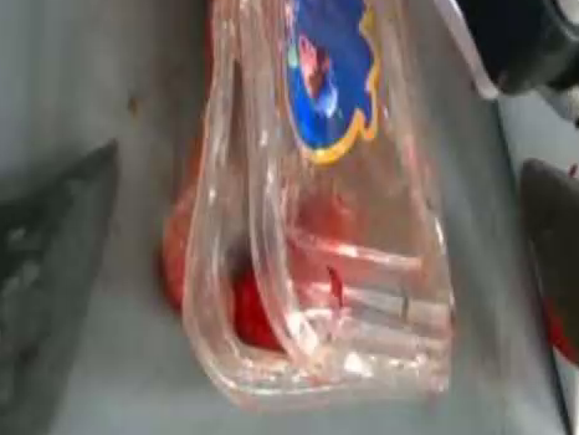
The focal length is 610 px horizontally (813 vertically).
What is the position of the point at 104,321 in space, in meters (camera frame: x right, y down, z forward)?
(-0.039, 0.016, 0.127)

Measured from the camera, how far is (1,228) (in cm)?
9.9

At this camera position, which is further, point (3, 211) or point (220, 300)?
point (220, 300)

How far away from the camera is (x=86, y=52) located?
0.137m

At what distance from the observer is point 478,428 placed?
0.947 ft

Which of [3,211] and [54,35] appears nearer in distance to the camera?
[3,211]

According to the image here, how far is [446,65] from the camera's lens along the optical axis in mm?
362

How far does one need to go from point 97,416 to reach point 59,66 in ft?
0.186

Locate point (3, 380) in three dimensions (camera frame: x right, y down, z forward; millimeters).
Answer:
(-41, 17, 85)

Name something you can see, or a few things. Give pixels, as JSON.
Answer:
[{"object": "tray", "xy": [308, 149]}]

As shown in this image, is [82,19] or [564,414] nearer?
[82,19]

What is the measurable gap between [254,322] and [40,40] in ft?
0.213

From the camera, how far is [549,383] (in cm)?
40.7

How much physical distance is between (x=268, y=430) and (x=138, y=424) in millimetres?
45

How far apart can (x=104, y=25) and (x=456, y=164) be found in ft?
0.792

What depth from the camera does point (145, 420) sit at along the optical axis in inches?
5.17

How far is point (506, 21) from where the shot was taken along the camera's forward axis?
17.4cm

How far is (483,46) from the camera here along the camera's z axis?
0.595 feet
